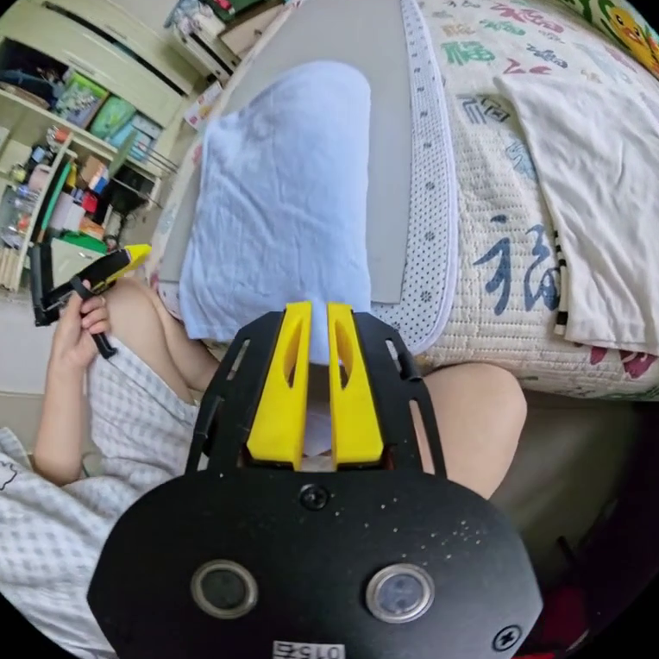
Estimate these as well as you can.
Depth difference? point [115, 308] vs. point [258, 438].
Approx. 301 mm.
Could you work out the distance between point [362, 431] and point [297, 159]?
Approx. 296 mm.
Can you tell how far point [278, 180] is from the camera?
Approx. 262 mm.
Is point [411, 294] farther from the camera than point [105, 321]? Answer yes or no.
No.
